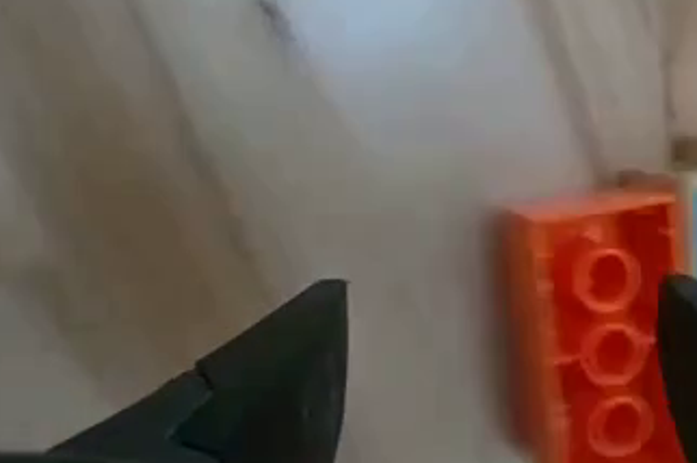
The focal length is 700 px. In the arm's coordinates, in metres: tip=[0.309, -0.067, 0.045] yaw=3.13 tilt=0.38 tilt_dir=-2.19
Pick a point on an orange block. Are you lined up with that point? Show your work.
Orange block: pixel (596, 243)
Spot straight below the gripper: (425, 260)
Offset right in the picture ≈ 0.033 m
Offset up in the picture ≈ 0.005 m
Picture right, in the arm's axes = (cos(yaw), sin(yaw)) = (cos(3.13), sin(3.13)) = (-1.000, 0.012)
Picture up, in the arm's axes = (-sin(yaw), cos(yaw)) = (-0.012, -1.000)
Move = offset right * picture right + offset up * picture up = 0.033 * (-1.000, 0.012) + 0.005 * (-0.012, -1.000) = (-0.033, -0.005) m
Goal = tip + move = (0.309, -0.067) + (-0.033, -0.005) = (0.276, -0.072) m
Length of the move = sqrt((-0.033)^2 + (-0.005)^2) = 0.033 m
Lined up (within 0.02 m)? 0.033 >= 0.02, so no
